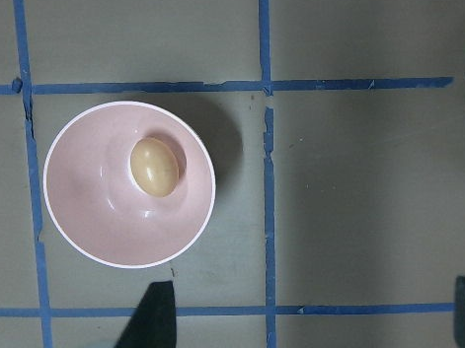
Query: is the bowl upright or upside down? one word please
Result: upright
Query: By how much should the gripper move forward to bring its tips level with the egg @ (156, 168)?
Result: 26.5 cm.
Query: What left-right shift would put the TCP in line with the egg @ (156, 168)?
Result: 12.4 cm left.
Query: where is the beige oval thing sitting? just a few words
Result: in the pink bowl
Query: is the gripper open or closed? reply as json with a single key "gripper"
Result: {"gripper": "open"}
